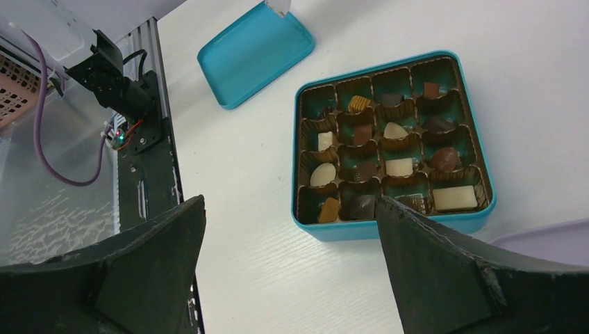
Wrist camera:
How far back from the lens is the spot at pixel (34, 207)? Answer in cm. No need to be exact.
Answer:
59 cm
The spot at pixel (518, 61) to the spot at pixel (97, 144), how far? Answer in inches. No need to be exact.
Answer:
28 in
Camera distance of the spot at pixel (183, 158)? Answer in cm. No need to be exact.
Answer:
49 cm
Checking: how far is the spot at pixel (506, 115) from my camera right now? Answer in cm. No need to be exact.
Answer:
32 cm
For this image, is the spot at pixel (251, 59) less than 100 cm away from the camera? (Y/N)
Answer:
Y
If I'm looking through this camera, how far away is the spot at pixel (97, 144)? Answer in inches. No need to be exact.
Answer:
23 in
